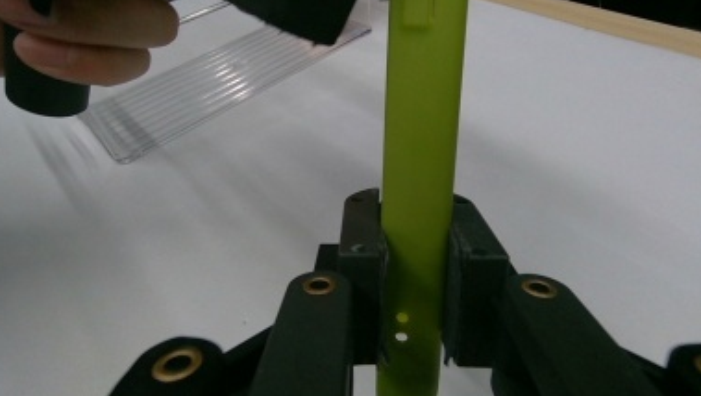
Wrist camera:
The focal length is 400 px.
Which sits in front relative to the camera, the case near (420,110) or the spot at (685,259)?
The case near (420,110).
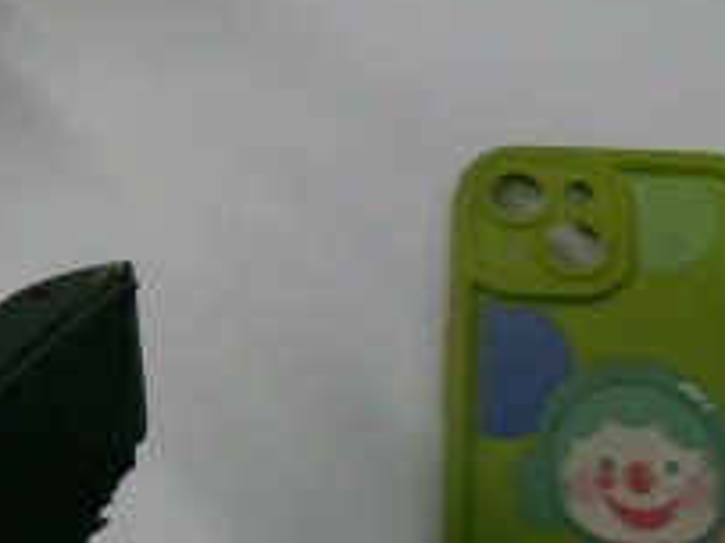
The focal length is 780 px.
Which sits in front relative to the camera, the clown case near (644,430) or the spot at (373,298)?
The clown case near (644,430).
